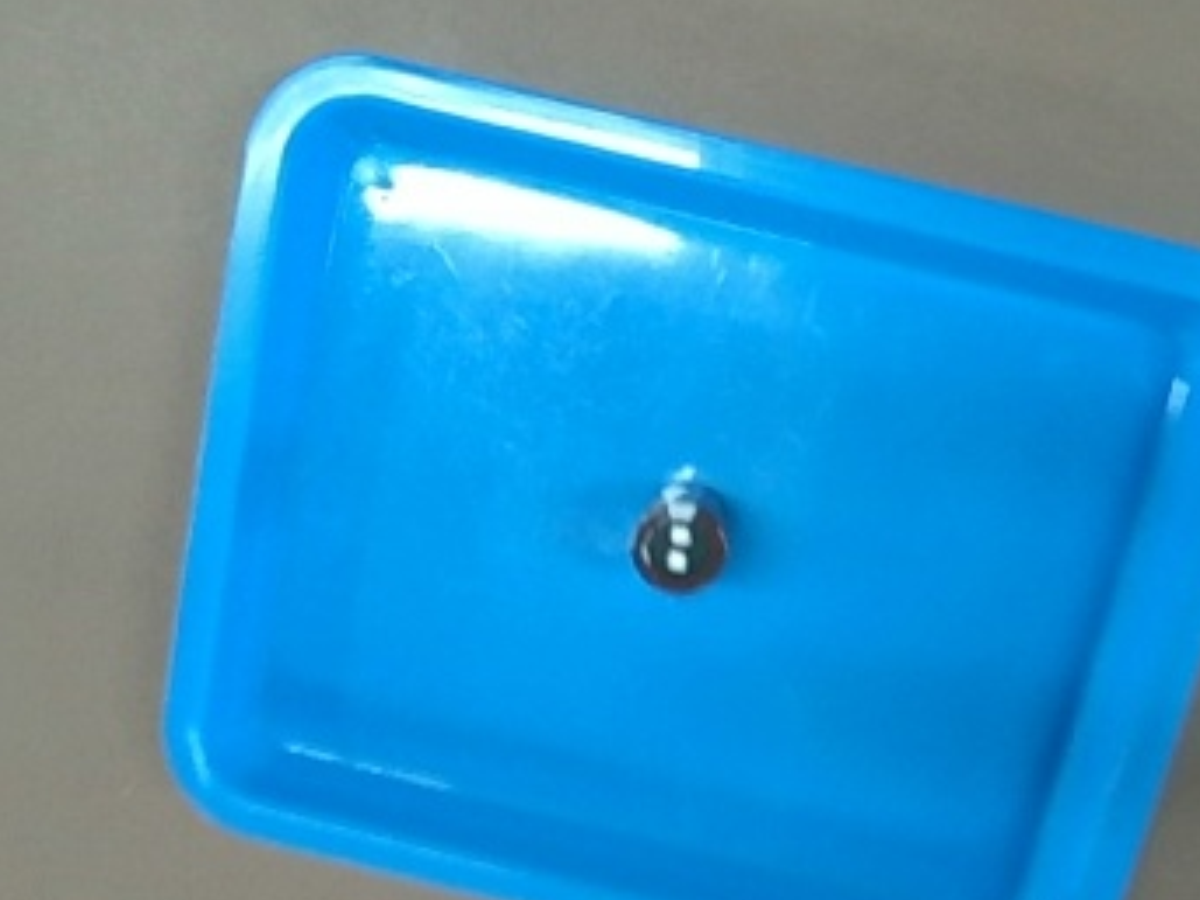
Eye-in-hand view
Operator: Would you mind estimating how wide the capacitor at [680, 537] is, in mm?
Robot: Around 33mm, I'd say.
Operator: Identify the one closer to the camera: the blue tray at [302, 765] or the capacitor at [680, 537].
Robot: The capacitor is closest.
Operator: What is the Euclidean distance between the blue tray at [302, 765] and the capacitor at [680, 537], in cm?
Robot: I get 17.1cm.
